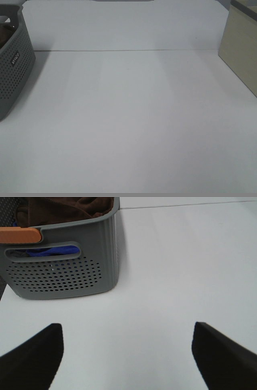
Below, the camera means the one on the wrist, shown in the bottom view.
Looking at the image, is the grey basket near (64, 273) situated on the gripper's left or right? Left.
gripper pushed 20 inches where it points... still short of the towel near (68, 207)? No.
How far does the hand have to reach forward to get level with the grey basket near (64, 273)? 26.0 centimetres.
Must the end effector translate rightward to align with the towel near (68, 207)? No.
